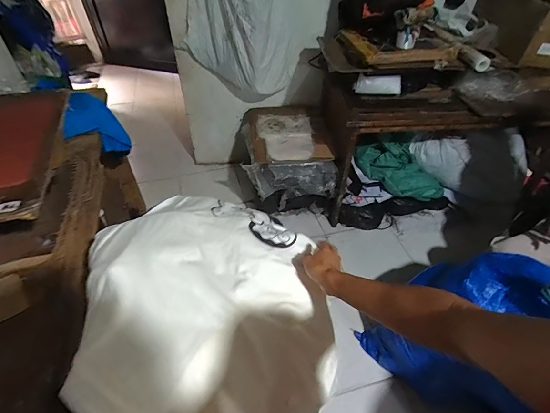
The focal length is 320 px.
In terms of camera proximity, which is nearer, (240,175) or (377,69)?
(377,69)

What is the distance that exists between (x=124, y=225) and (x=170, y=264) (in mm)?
189

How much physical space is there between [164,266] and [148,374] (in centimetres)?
19.5

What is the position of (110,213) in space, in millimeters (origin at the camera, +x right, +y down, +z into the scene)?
(-883, 40, 1729)

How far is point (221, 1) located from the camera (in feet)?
5.638

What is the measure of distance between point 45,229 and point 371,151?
1614 millimetres

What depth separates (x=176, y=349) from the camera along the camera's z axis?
56.4 cm

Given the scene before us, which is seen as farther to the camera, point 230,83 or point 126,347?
point 230,83

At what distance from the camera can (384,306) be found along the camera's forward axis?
50.2 centimetres

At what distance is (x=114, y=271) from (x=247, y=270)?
0.859ft

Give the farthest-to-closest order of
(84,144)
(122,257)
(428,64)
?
(428,64)
(84,144)
(122,257)

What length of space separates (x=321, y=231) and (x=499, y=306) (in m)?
1.152

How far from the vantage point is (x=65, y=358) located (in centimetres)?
64.1

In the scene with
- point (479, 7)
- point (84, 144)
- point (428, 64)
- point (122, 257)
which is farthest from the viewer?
point (479, 7)

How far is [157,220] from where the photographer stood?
757 millimetres

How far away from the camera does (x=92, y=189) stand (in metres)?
1.059

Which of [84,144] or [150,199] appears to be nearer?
[84,144]

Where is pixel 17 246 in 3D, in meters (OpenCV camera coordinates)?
(-0.634, 0.099, 0.793)

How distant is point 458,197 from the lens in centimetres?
202.8

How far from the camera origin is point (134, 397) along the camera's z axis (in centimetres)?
51.7

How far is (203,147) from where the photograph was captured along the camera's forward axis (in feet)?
8.168

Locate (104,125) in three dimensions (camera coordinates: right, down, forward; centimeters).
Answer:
(-71.0, -33.6, 133.9)

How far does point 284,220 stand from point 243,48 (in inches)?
41.85
